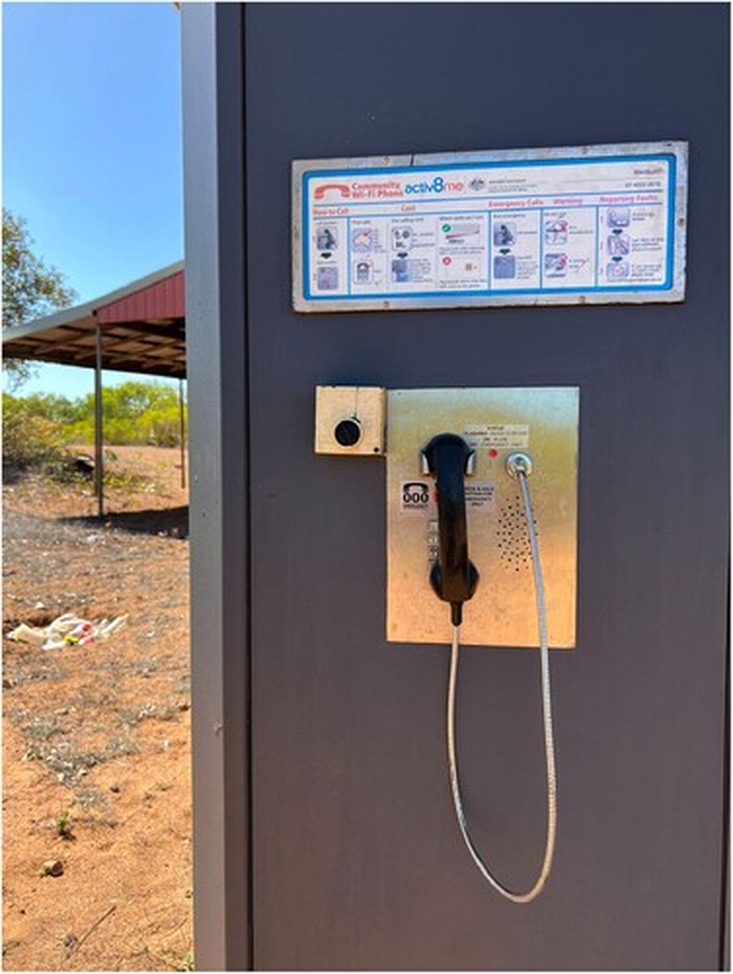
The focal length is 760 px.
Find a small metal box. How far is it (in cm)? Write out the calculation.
Location: (349, 419)
Opposite edges: (334, 386), (367, 454)
Apparent size = √((367 − 334)² + (454 − 386)²) = 76 px
True size ≈ 9.6 cm
Depth = focal length × true size ÷ apparent size = 760 × 9.6 ÷ 76 = 96.0 cm
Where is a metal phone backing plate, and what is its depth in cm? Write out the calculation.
Location: (484, 513)
Opposite edges: (480, 643), (488, 390)
Apparent size = √((488 − 480)² + (643 − 390)²) = 253 px
True size ≈ 32.3 cm
Depth = focal length × true size ÷ apparent size = 760 × 32.3 ÷ 253 = 97.0 cm
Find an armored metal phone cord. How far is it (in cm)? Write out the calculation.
Location: (546, 725)
Opposite edges: (507, 897), (523, 476)
Apparent size = √((523 − 507)² + (897 − 476)²) = 421 px
True size ≈ 51.8 cm
Depth = focal length × true size ÷ apparent size = 760 × 51.8 ÷ 421 = 93.5 cm
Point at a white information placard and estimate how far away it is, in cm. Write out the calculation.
Location: (492, 228)
Opposite edges: (293, 236), (683, 221)
Apparent size = √((683 − 293)² + (236 − 221)²) = 390 px
True size ≈ 48.6 cm
Depth = focal length × true size ÷ apparent size = 760 × 48.6 ÷ 390 = 94.7 cm
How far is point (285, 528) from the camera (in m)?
1.00
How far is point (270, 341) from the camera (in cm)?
99.0
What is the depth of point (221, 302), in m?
0.99
